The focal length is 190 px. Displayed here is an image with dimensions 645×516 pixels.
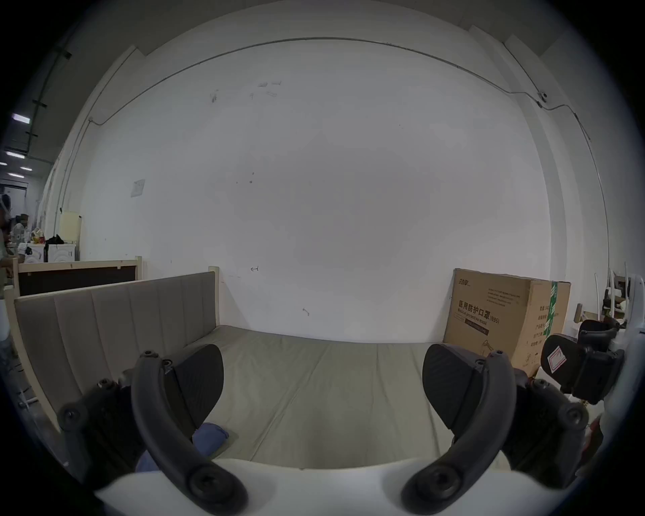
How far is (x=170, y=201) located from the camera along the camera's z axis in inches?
44.16

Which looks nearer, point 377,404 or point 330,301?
point 377,404

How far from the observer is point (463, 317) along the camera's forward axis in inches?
34.74

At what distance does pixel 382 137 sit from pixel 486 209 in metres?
0.89

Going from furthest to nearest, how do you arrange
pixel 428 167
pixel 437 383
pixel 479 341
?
1. pixel 428 167
2. pixel 479 341
3. pixel 437 383

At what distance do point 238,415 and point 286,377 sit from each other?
0.28 metres

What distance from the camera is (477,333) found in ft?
2.41

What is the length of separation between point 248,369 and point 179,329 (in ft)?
1.33

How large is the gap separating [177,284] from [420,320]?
4.501 feet

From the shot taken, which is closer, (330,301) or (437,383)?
(437,383)

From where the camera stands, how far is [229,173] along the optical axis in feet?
3.62

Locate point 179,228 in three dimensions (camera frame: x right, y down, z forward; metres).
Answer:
(-1.036, -0.223, 1.126)

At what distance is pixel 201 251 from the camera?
1.12 m

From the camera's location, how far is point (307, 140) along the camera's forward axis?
1.08m

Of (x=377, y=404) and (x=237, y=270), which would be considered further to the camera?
(x=237, y=270)

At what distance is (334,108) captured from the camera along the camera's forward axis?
1063 millimetres

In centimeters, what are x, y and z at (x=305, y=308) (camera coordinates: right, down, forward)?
(-10.0, 29.1, 110.1)

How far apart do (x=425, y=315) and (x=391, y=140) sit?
115.3 cm

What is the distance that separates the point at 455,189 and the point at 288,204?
1.10 m

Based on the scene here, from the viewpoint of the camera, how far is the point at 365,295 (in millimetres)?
1082

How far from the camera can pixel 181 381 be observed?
0.05 meters

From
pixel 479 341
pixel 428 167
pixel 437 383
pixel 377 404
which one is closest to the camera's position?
pixel 437 383

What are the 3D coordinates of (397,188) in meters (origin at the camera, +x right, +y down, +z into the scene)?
(0.451, -0.428, 1.056)
